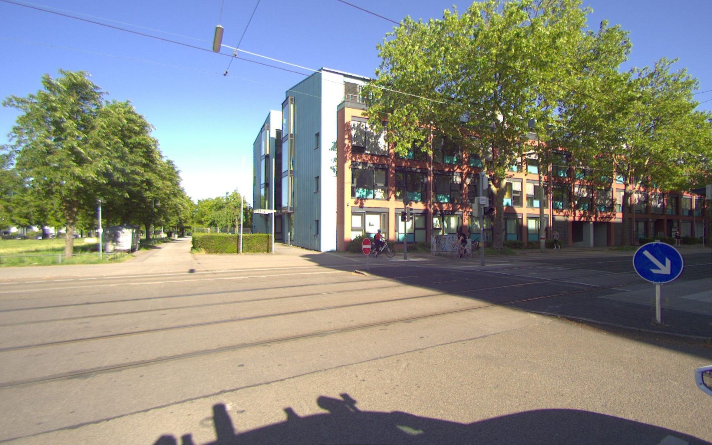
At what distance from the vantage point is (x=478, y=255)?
24.4 meters

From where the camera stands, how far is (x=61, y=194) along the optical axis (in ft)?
61.1

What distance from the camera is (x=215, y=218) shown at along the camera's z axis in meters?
49.9

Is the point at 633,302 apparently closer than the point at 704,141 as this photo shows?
Yes

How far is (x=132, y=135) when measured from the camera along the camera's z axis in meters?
18.9

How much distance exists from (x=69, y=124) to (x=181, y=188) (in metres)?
22.6

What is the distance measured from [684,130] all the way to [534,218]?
13397 millimetres

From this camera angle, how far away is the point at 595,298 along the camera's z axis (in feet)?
24.8

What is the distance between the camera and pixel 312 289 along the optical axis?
8740 millimetres

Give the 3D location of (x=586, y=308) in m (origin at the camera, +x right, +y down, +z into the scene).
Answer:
(4.01, 1.41, 6.43)

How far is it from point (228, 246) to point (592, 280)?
67.0 ft

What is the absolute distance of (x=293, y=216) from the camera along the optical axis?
108 feet

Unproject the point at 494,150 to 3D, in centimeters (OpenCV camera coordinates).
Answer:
(1244, -656, 3350)

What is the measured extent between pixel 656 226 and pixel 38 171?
6143 cm

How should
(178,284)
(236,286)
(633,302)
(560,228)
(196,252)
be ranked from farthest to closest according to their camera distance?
(560,228) → (196,252) → (178,284) → (236,286) → (633,302)

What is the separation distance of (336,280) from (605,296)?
21.1 feet

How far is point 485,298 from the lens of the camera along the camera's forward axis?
7.62 m

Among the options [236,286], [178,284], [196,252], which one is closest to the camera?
[236,286]

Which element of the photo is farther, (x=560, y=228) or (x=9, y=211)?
(x=9, y=211)

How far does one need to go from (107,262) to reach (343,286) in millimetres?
12903

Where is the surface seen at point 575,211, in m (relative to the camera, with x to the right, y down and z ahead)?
(23.15, -1.35, 38.93)

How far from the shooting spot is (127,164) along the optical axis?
18.8 m

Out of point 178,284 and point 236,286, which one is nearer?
point 236,286
